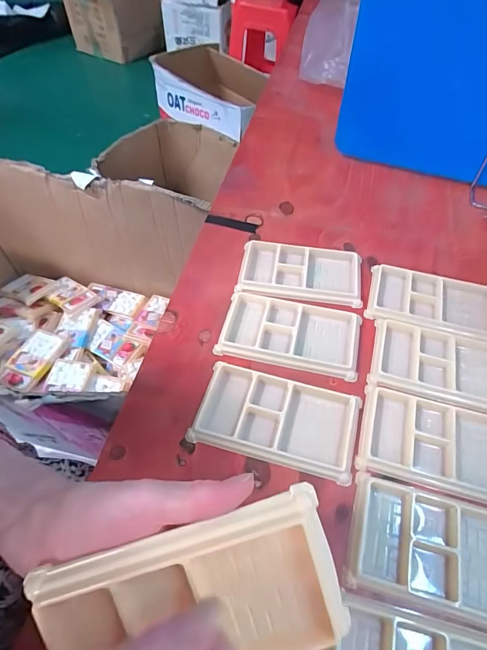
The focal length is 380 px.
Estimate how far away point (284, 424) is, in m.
0.320
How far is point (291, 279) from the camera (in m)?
0.425
